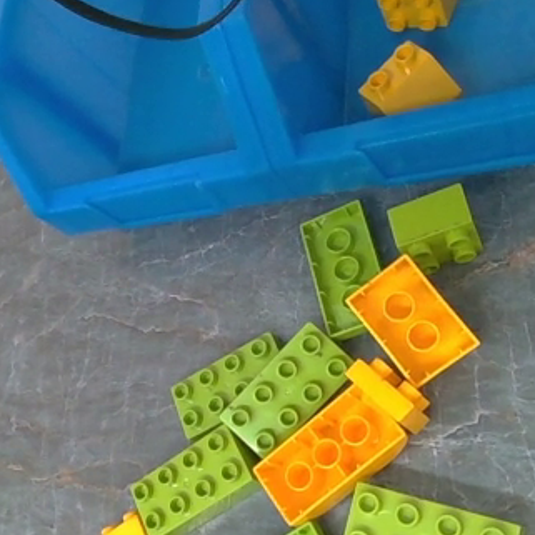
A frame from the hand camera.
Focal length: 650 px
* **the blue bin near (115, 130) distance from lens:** 42.9 cm
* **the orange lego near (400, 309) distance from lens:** 27.4 cm
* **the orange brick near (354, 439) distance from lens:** 28.0 cm
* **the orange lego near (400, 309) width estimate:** 3.1 cm
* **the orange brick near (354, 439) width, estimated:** 3.4 cm
